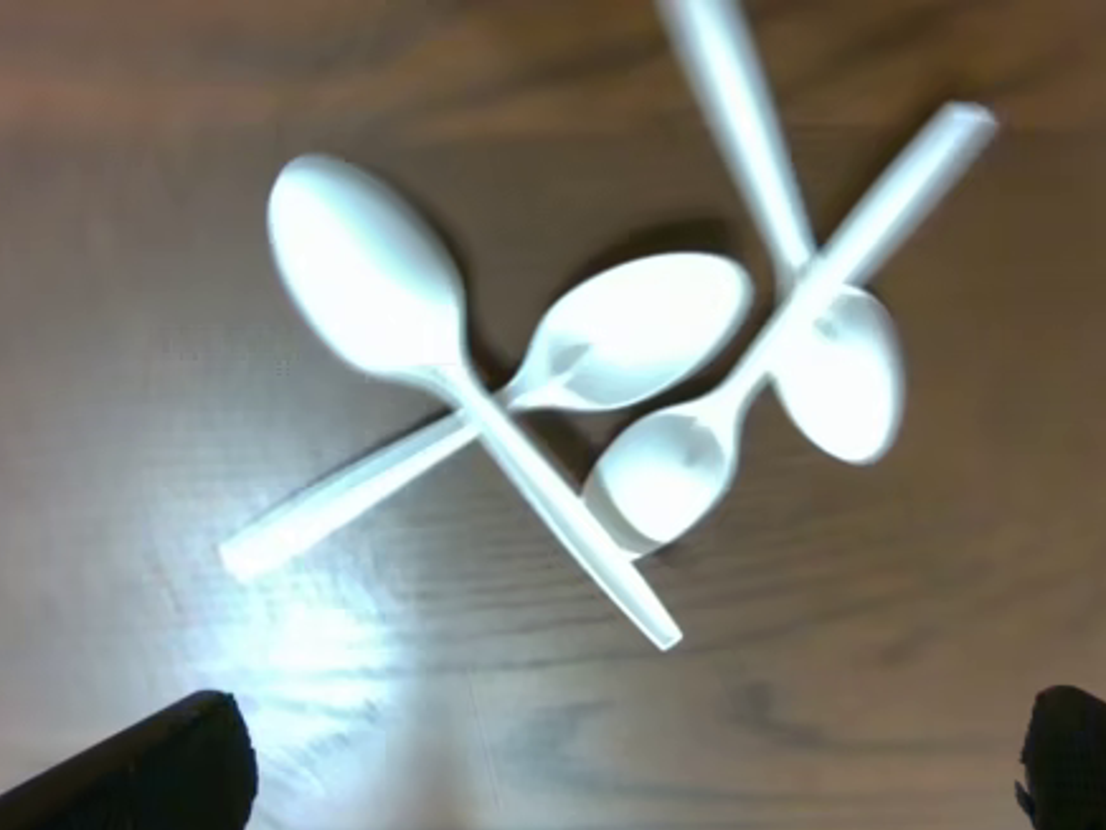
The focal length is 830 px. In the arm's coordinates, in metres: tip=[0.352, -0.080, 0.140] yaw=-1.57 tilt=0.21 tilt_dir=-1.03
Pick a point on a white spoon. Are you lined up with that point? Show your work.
White spoon: pixel (665, 470)
Spot straight below the gripper: (526, 410)
Error right in the image ≈ 0.041 m
Error up in the image ≈ -0.021 m
Image right, in the arm's axes = (cos(yaw), sin(yaw)) = (cos(-1.57), sin(-1.57)) = (0.001, -1.000)
Image up, in the arm's axes = (-sin(yaw), cos(yaw)) = (1.000, 0.001)
Move = error right × image right + error up × image up = 0.041 × (0.001, -1.000) + (-0.021) × (1.000, 0.001) = (-0.021, -0.041) m
Goal = tip + move = (0.352, -0.080) + (-0.021, -0.041) = (0.331, -0.121) m
Distance to move = √((-0.021)² + (-0.041)²) = 0.046 m
Lined up (within 0.02 m)? 0.046 ≥ 0.02, so no
